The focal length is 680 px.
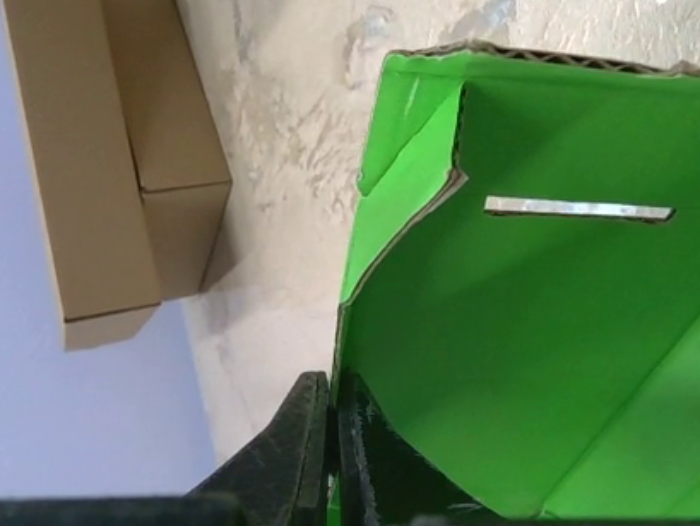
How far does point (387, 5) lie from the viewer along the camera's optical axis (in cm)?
25.8

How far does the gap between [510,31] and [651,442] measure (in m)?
0.120

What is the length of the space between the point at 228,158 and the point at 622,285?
36.7 cm

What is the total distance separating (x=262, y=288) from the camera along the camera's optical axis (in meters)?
0.446

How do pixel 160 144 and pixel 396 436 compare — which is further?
pixel 160 144

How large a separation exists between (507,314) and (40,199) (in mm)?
355

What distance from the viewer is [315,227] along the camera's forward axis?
0.351m

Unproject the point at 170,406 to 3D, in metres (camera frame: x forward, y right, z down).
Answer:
(0.692, -0.188, 0.150)

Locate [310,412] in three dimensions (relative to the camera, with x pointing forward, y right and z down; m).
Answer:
(0.115, -0.007, 0.026)

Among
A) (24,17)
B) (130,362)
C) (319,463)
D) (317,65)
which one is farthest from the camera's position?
(130,362)

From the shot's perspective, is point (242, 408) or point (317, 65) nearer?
point (317, 65)

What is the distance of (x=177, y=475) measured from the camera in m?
0.679

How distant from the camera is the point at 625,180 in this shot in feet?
0.387

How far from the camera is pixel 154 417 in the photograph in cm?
68.4

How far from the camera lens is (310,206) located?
1.153ft

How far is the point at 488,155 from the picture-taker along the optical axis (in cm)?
11.4

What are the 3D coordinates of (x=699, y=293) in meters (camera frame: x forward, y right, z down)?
(0.139, 0.072, 0.006)

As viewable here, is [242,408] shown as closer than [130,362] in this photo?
Yes

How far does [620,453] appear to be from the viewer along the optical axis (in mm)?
167

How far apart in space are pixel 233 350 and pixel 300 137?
0.789 ft

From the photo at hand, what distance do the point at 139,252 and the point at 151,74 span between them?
135 mm

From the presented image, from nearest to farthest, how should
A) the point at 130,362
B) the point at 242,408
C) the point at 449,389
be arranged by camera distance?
the point at 449,389 → the point at 242,408 → the point at 130,362
